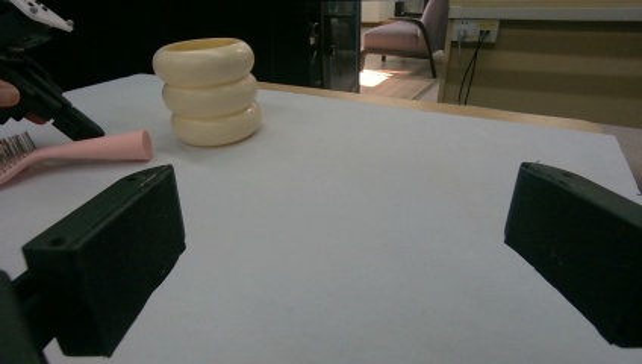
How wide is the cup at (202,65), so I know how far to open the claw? 0.097 m.
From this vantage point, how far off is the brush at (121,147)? 0.323 m.
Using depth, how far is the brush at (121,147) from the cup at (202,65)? 0.114 m.
